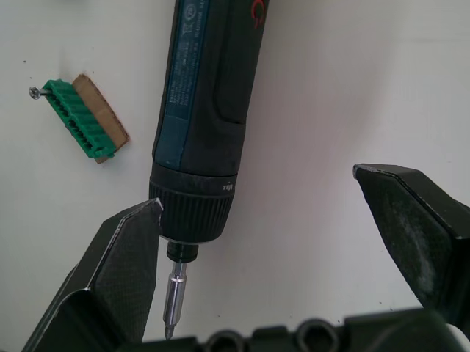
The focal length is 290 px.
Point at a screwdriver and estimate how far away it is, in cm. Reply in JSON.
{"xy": [216, 33], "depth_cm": 10.2}
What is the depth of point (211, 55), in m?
0.103
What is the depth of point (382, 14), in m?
0.109
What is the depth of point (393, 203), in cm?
7.9
